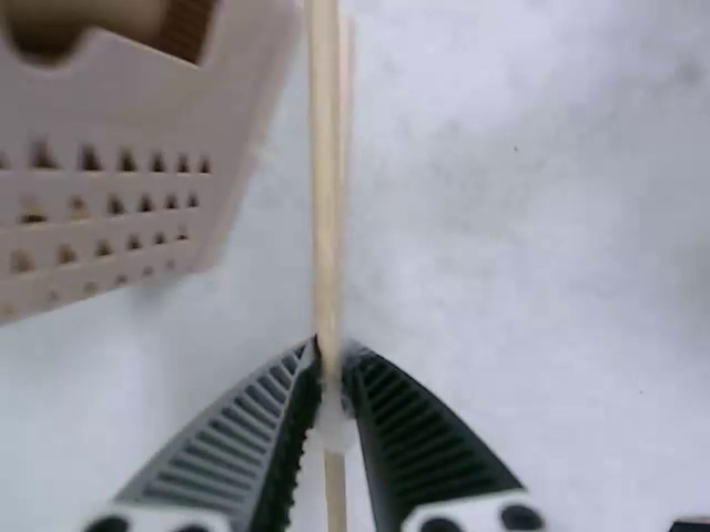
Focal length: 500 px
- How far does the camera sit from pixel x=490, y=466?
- About 88 millimetres.
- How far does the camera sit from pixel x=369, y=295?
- About 233 millimetres.
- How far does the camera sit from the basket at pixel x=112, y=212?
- About 161 millimetres.
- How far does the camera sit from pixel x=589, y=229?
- About 204 millimetres.
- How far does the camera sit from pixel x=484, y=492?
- About 83 millimetres.
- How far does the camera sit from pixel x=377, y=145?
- About 220 millimetres.
